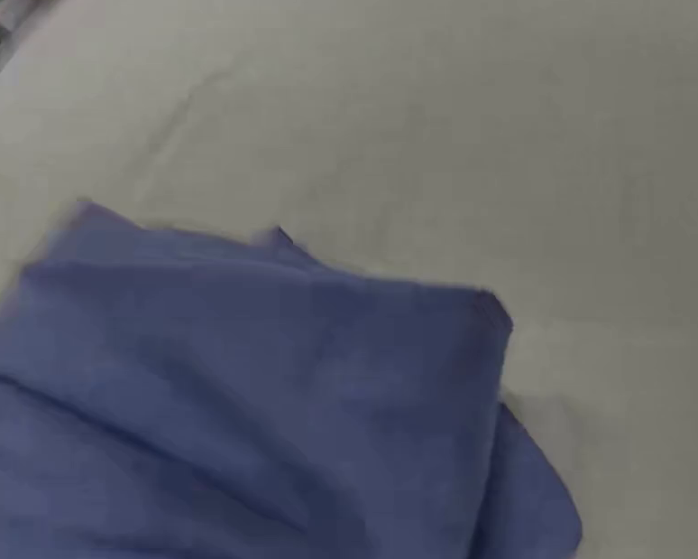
[request] Give the 3D distance separating the spot at [189, 117] and the spot at [125, 19]. (Unit: millimeters) Format: JSON
[reply] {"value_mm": 376}
[request] Camera distance of the spot at [410, 11] (millimeters)? Format: JSON
[reply] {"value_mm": 291}
[request] What depth would a depth sensor at the camera report for the spot at [144, 112] (millimeters)? Format: JSON
[reply] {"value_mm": 372}
[request] Between the spot at [144, 112] and the spot at [318, 75], what's the distance (millimeters)? Format: JSON
[reply] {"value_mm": 162}
[request] How far does the spot at [178, 14] lie from the point of view of this shot (millimeters)? Format: JSON
[reply] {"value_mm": 468}
